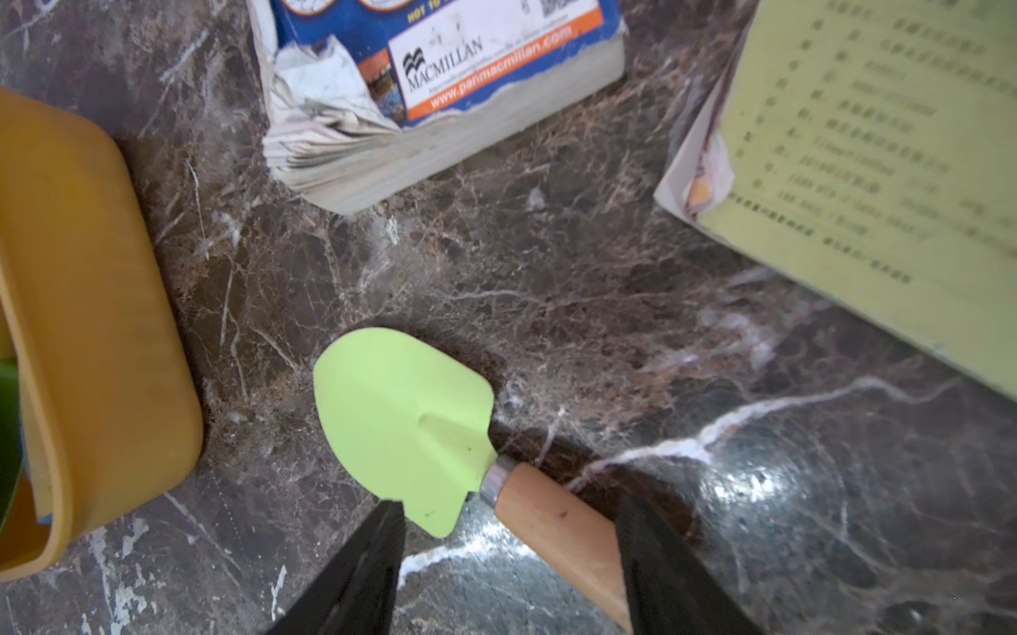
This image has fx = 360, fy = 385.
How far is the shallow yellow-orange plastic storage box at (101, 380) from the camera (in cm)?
18.8
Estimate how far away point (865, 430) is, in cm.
11.0
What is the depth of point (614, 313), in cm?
13.3
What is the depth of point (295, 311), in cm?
18.7
